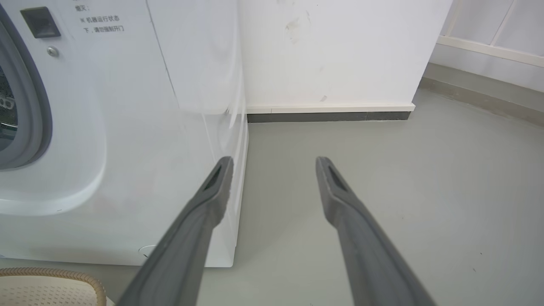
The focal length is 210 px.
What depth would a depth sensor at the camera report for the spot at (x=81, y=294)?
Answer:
Roughly 34.8cm from the viewpoint.
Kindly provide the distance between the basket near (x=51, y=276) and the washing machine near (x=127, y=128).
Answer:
Best guess: 34.1cm.
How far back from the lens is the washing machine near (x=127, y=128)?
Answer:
Roughly 20.3cm from the viewpoint.
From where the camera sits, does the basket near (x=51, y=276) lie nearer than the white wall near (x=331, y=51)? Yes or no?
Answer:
Yes
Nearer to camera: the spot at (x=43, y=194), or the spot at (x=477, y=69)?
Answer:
Looks like the spot at (x=43, y=194).
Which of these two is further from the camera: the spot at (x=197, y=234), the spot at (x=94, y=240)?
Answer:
Looks like the spot at (x=94, y=240).
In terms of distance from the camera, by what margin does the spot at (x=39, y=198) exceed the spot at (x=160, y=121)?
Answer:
About 11.2cm.
